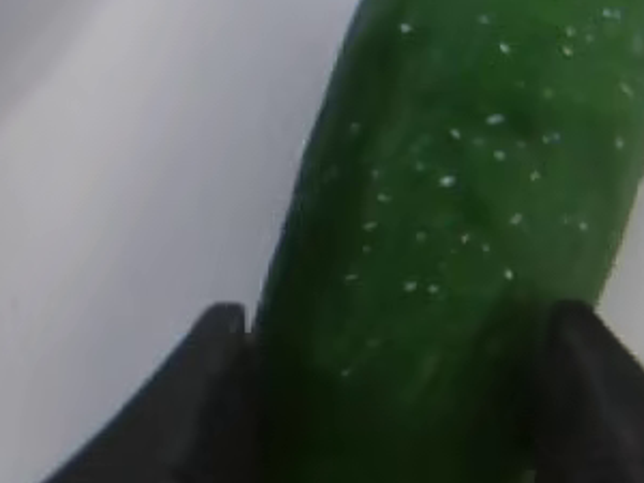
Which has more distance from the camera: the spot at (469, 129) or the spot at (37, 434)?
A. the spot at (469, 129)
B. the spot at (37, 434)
B
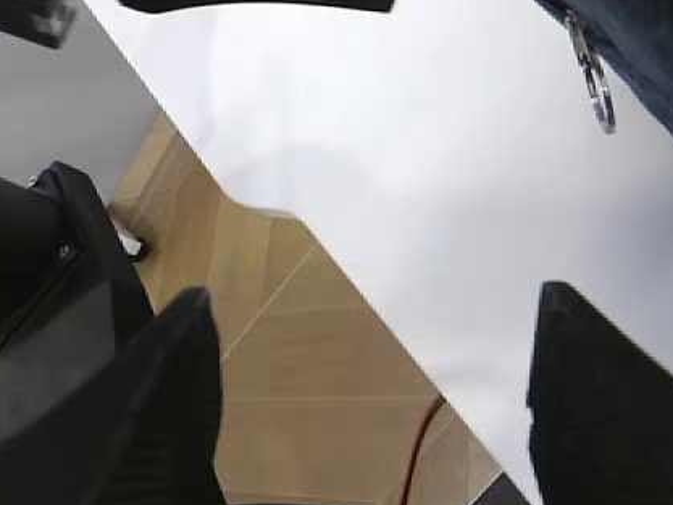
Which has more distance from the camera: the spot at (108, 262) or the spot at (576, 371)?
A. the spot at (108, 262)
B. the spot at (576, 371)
A
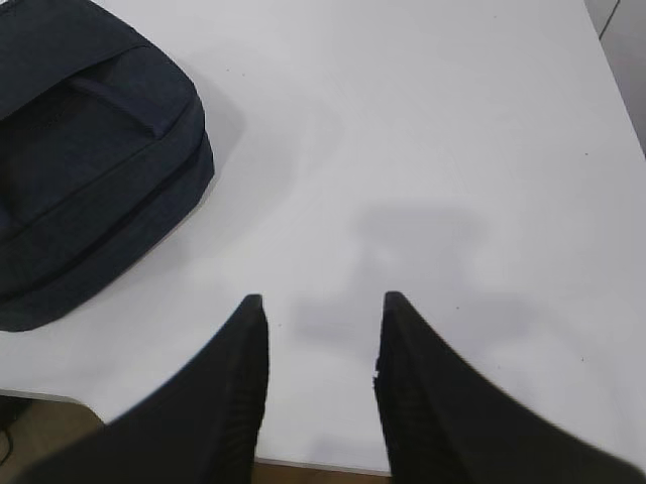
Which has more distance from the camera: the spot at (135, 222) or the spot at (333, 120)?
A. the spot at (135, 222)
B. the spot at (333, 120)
B
